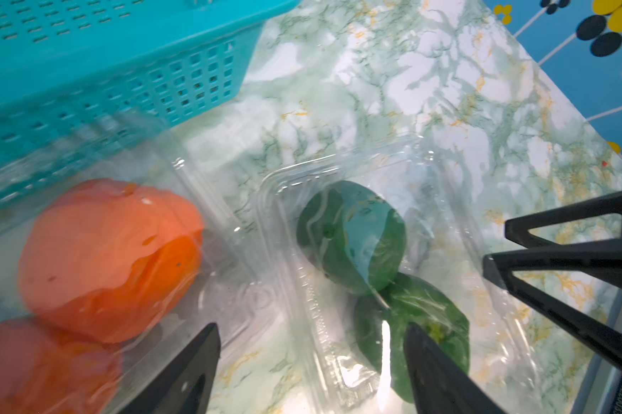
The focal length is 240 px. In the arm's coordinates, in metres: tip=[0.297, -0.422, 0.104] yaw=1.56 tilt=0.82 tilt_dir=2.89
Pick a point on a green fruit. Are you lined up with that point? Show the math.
Green fruit: pixel (349, 228)
Spot straight below the gripper: (277, 312)
Gap right in the image ~ 0.033 m
Gap up in the image ~ 0.048 m
Image right, in the arm's axes = (cos(yaw), sin(yaw)) = (cos(1.56), sin(1.56)) = (0.011, 1.000)
Image up, in the arm's axes = (-sin(yaw), cos(yaw)) = (-1.000, 0.011)
Move = gap right * image right + gap up * image up = 0.033 * (0.011, 1.000) + 0.048 * (-1.000, 0.011) = (-0.048, 0.034) m
Goal = tip + move = (0.297, -0.422) + (-0.048, 0.034) = (0.249, -0.388) m
Length of the move = sqrt((-0.048)**2 + 0.034**2) = 0.059 m
Lined up (within 0.02 m)? 0.059 >= 0.02, so no
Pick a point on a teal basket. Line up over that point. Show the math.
Teal basket: pixel (57, 64)
Spot straight below the gripper: (277, 312)
Gap right in the image ~ -0.096 m
Gap up in the image ~ 0.087 m
Image right, in the arm's axes = (cos(yaw), sin(yaw)) = (cos(1.56), sin(1.56)) = (0.011, 1.000)
Image up, in the arm's axes = (-sin(yaw), cos(yaw)) = (-1.000, 0.011)
Move = gap right * image right + gap up * image up = -0.096 * (0.011, 1.000) + 0.087 * (-1.000, 0.011) = (-0.088, -0.095) m
Goal = tip + move = (0.297, -0.422) + (-0.088, -0.095) = (0.209, -0.517) m
Length of the move = sqrt((-0.088)**2 + (-0.095)**2) = 0.129 m
Already lined up (within 0.02 m)? 0.129 >= 0.02, so no
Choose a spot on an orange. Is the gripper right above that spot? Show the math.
Orange: pixel (109, 264)
Spot straight below the gripper: (277, 312)
Gap right in the image ~ -0.084 m
Gap up in the image ~ 0.026 m
Image right, in the arm's axes = (cos(yaw), sin(yaw)) = (cos(1.56), sin(1.56)) = (0.011, 1.000)
Image up, in the arm's axes = (-sin(yaw), cos(yaw)) = (-1.000, 0.011)
Move = gap right * image right + gap up * image up = -0.084 * (0.011, 1.000) + 0.026 * (-1.000, 0.011) = (-0.027, -0.084) m
Goal = tip + move = (0.297, -0.422) + (-0.027, -0.084) = (0.270, -0.506) m
Length of the move = sqrt((-0.027)**2 + (-0.084)**2) = 0.088 m
Lined up (within 0.02 m)? 0.088 >= 0.02, so no
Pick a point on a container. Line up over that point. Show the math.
Container: pixel (403, 172)
Spot straight below the gripper: (277, 312)
Gap right in the image ~ 0.119 m
Gap up in the image ~ 0.116 m
Image right, in the arm's axes = (cos(yaw), sin(yaw)) = (cos(1.56), sin(1.56)) = (0.011, 1.000)
Image up, in the arm's axes = (-sin(yaw), cos(yaw)) = (-1.000, 0.011)
Move = gap right * image right + gap up * image up = 0.119 * (0.011, 1.000) + 0.116 * (-1.000, 0.011) = (-0.115, 0.120) m
Goal = tip + move = (0.297, -0.422) + (-0.115, 0.120) = (0.182, -0.302) m
Length of the move = sqrt((-0.115)**2 + 0.120**2) = 0.166 m
Already lined up (within 0.02 m)? 0.166 >= 0.02, so no
